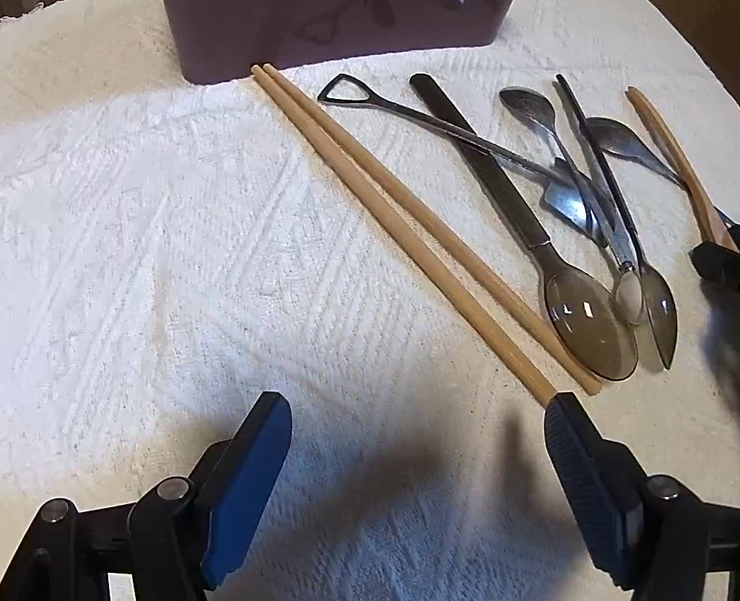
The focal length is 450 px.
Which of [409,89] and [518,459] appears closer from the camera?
[518,459]

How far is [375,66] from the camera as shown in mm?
202

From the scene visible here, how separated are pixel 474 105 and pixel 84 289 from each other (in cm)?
19.3

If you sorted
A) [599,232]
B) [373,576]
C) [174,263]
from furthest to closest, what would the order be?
[599,232] > [174,263] > [373,576]

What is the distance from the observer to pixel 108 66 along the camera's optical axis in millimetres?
189

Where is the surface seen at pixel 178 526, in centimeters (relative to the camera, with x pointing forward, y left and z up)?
(7.0, 3.7, -4.2)

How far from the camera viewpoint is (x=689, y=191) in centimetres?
19.9

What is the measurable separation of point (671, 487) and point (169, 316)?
15.6 cm

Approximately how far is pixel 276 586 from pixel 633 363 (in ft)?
0.514

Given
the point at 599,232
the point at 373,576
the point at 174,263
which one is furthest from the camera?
the point at 599,232

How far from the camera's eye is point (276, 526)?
0.128 meters

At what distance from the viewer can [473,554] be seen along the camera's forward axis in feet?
0.422

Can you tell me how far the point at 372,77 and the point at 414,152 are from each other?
0.167 ft

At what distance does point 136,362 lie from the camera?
5.56 inches

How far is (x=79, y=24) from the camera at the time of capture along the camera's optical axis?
0.661 feet

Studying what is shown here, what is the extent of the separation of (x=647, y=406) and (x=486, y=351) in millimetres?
75

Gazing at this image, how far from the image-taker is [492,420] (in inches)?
5.77

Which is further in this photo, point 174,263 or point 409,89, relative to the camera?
point 409,89

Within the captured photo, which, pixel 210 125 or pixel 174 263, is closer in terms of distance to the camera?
pixel 174 263

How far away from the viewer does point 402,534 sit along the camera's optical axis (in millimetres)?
130

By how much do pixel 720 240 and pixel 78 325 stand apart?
0.992ft

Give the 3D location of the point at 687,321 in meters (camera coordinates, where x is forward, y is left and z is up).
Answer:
(0.169, -0.147, -0.012)

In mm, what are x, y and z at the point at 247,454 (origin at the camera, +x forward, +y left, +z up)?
(94, 28, -34)
